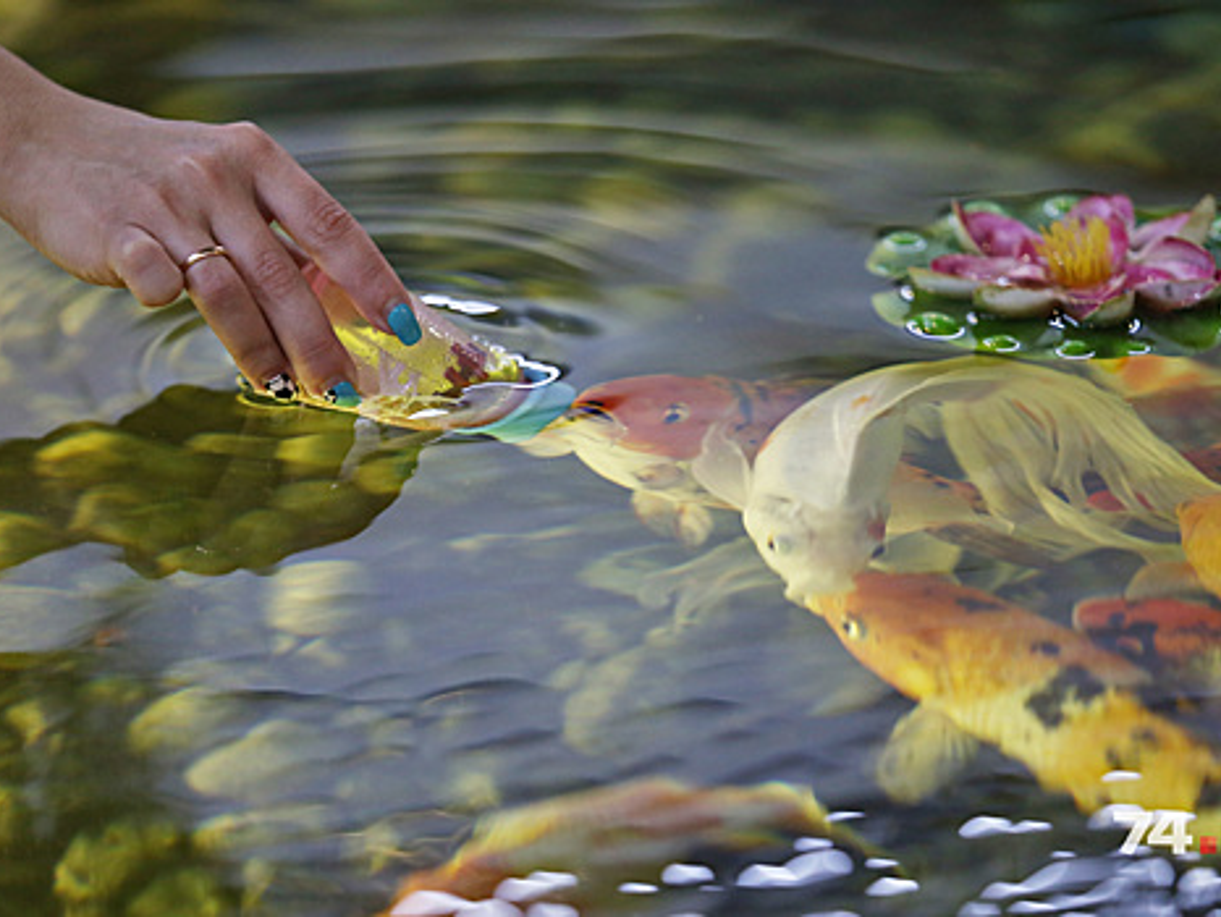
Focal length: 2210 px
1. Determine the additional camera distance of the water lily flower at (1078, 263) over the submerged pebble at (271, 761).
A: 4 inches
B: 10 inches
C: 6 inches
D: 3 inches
B
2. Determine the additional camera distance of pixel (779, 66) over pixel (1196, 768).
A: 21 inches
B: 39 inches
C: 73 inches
A
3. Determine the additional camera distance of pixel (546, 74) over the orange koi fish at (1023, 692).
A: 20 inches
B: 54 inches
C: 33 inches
A
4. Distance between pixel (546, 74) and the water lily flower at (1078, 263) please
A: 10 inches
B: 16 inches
B
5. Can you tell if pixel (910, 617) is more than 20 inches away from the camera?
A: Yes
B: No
A
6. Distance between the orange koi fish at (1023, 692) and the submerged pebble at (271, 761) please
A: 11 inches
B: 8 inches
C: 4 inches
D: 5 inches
A
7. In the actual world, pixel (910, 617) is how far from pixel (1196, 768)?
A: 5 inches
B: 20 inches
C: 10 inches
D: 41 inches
A
